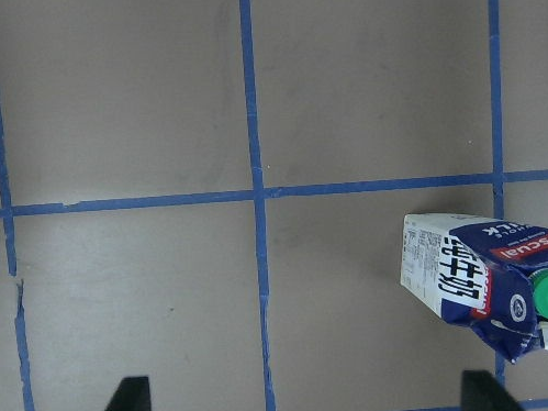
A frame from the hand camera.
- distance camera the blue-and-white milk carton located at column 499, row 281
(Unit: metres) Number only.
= 0.358
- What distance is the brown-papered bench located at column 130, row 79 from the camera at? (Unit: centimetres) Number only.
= 48.2
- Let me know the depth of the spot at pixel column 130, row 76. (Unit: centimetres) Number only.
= 48.1
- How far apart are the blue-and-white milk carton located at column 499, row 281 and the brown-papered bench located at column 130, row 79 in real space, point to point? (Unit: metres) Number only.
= 0.362
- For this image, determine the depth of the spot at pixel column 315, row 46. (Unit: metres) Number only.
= 0.486
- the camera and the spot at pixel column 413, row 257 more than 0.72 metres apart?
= nope
